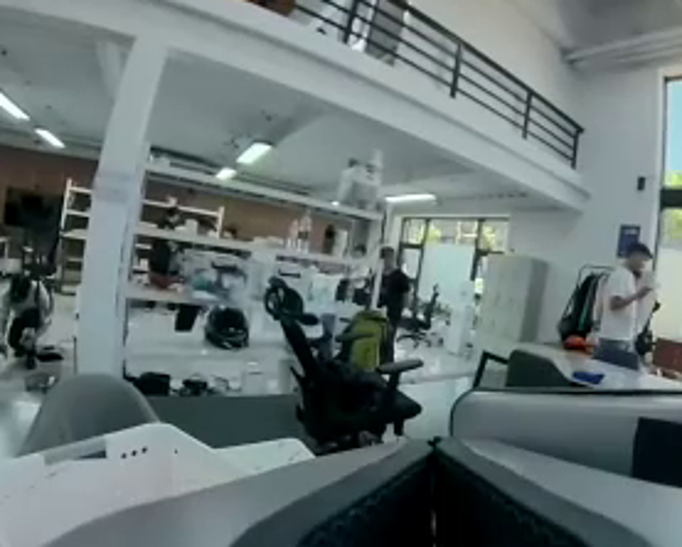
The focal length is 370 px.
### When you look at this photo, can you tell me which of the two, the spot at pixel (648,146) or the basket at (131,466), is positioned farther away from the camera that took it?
spot at pixel (648,146)

